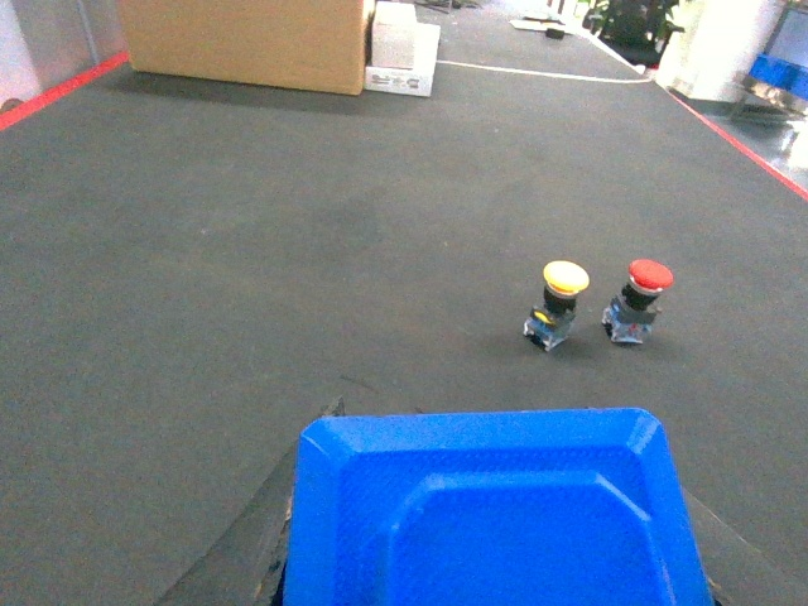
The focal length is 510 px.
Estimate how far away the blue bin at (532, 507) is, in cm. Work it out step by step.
Actual span ≈ 4.9 cm
Opposite edges: (294, 507), (684, 507)
Span in the image = 684 - 294 = 390 px
Distance = focal length × actual span / span in the image = 510 × 4.9 / 390 = 6.4 cm
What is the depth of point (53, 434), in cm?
36.6
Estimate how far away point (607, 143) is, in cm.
97.1
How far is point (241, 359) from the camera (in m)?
0.442
